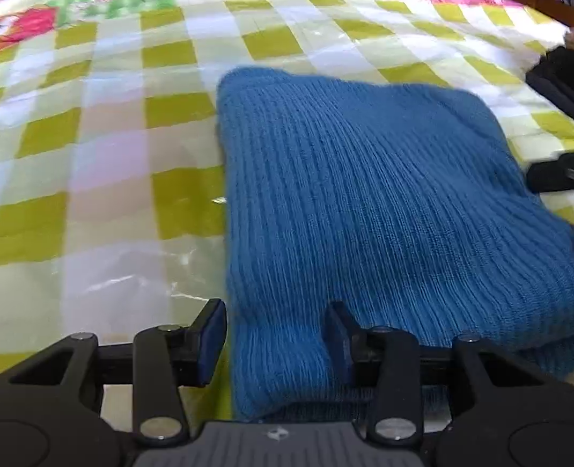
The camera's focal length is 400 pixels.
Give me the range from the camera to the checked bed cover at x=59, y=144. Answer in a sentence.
That's 0.269 m.
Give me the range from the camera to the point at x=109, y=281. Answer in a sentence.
That's 0.188 m.
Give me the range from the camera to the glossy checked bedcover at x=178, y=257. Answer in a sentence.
That's 0.203 m.
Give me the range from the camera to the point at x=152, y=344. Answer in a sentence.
That's 0.090 m.
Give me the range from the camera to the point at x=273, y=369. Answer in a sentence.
That's 0.143 m.
